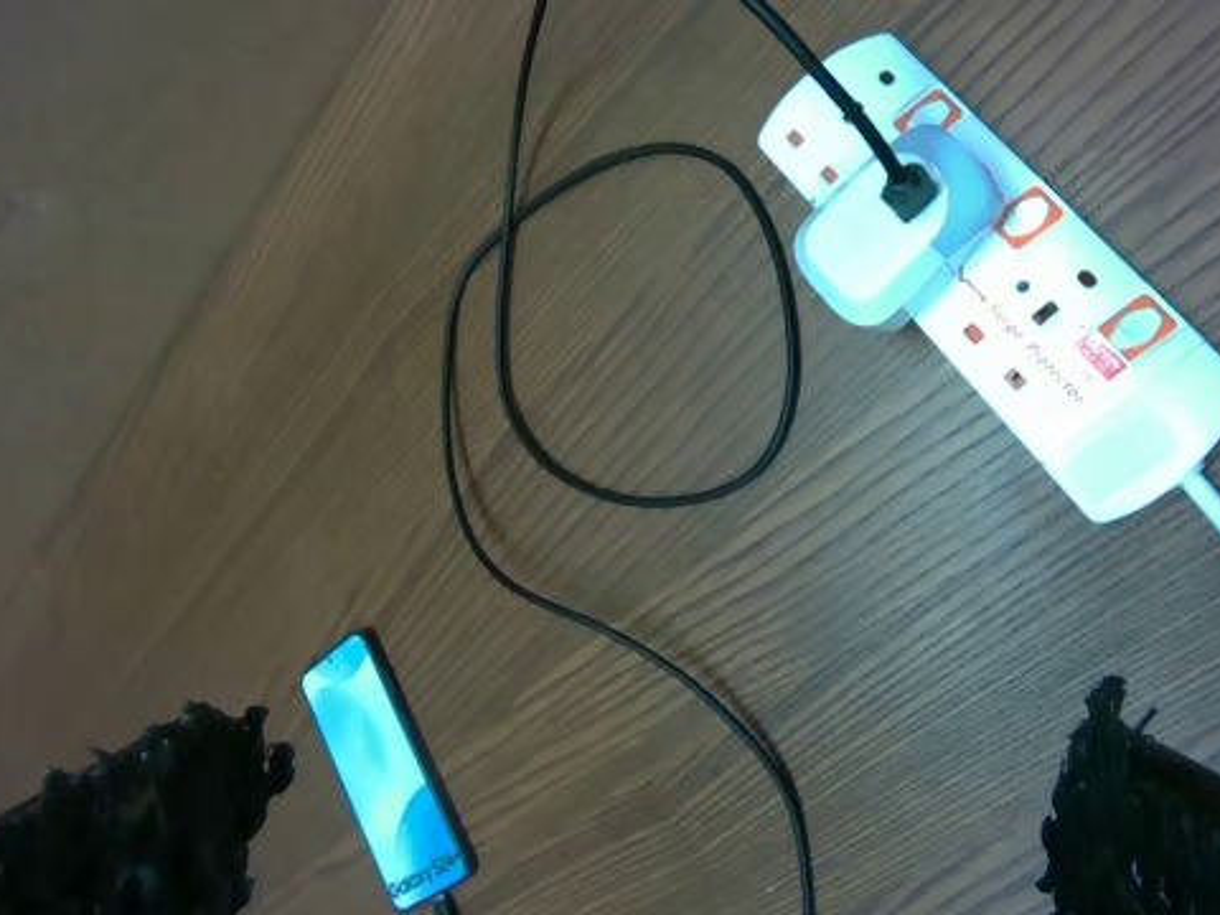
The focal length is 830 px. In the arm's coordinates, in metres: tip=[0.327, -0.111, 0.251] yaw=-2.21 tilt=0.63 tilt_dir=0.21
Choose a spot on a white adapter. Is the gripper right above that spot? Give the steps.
White adapter: at (878, 242)
Spot straight below the gripper: (993, 525)
Gap right in the image ≈ -0.031 m
Gap up in the image ≈ 0.102 m
Image right, in the arm's axes = (cos(yaw), sin(yaw)) = (cos(-2.21), sin(-2.21)) = (-0.597, -0.803)
Image up, in the arm's axes = (-sin(yaw), cos(yaw)) = (0.803, -0.597)
Move = gap right * image right + gap up * image up = -0.031 * (-0.597, -0.803) + 0.102 * (0.803, -0.597) = (0.100, -0.036) m
Target = tip + move = (0.327, -0.111) + (0.100, -0.036) = (0.427, -0.147) m
Length of the move = sqrt(0.100^2 + (-0.036)^2) = 0.106 m
Lined up (within 0.02 m)? 0.106 >= 0.02, so no
